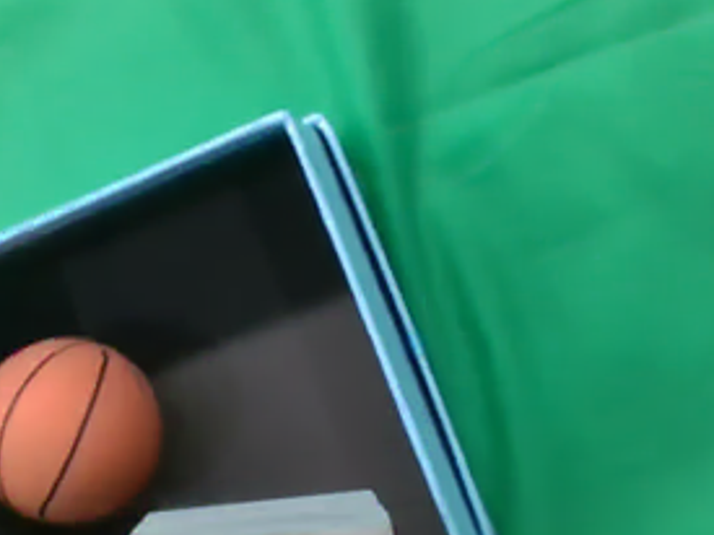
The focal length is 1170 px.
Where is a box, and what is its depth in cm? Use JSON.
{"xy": [211, 266], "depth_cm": 40.6}
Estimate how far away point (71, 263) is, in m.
0.41
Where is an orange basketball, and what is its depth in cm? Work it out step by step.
Pixel: (66, 419)
Edges: (66, 338), (66, 523)
Apparent size = 523 − 338 = 185 px
Actual size ≈ 5.8 cm
Depth = focal length × actual size ÷ apparent size = 1170 × 5.8 ÷ 185 = 36.7 cm
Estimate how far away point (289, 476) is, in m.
0.41
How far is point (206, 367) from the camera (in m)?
0.41
